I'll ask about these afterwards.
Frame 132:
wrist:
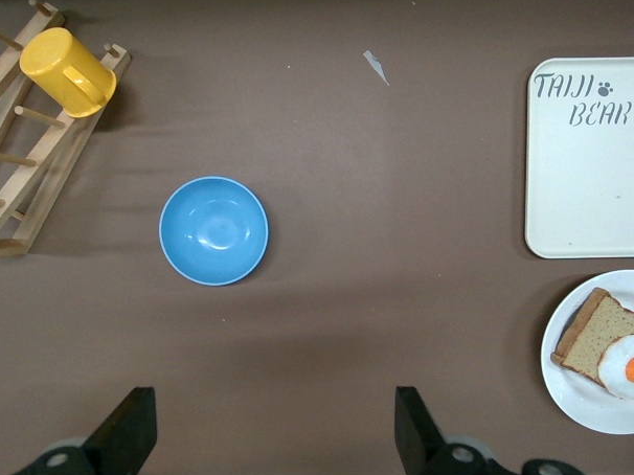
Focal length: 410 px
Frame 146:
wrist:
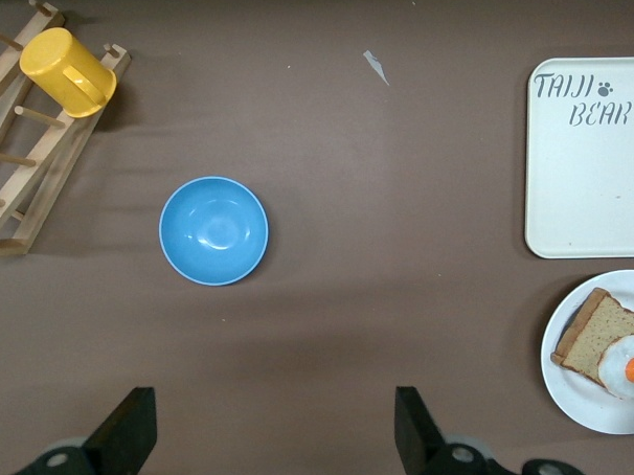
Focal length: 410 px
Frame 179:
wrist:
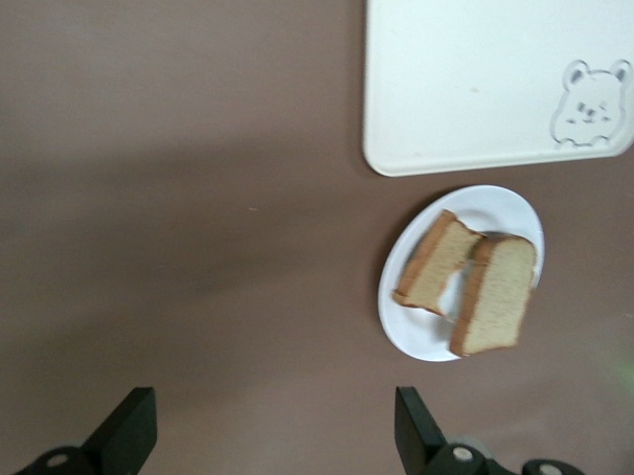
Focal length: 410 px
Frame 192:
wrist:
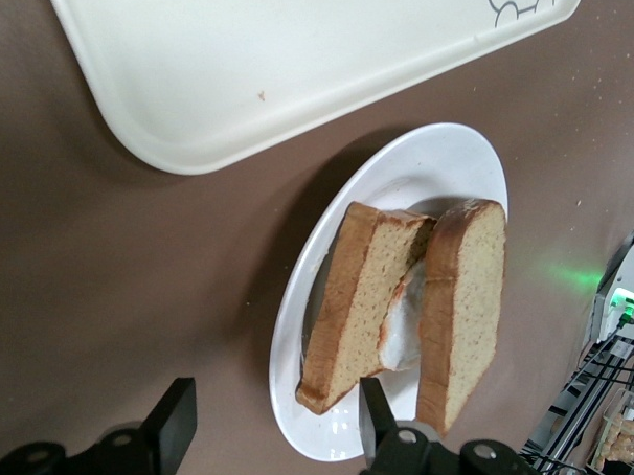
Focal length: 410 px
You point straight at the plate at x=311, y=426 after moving 0.02 meters right and 0.05 meters down.
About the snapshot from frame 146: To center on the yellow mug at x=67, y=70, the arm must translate left.
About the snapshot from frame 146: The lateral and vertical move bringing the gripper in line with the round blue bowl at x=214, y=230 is 0.11 meters left and 0.04 meters up.
